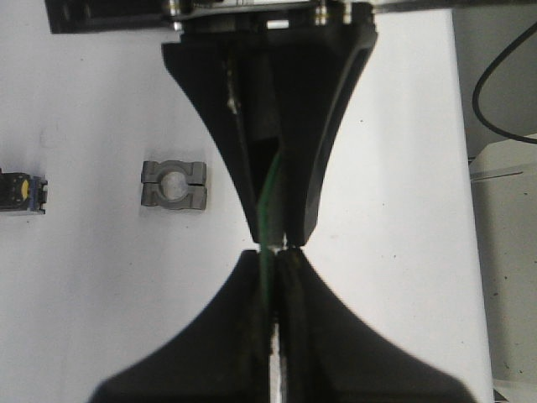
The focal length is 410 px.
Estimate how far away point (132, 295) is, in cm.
33.0
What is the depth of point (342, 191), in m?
0.336
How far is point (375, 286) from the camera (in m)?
0.319
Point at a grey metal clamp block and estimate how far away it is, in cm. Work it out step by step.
Location: (153, 171)
Edge pixels: (143, 185), (204, 185)
Span in the image = 204 - 143 = 61 px
Actual span ≈ 4.9 cm
Distance = focal length × actual span / span in the image = 410 × 4.9 / 61 = 32.9 cm
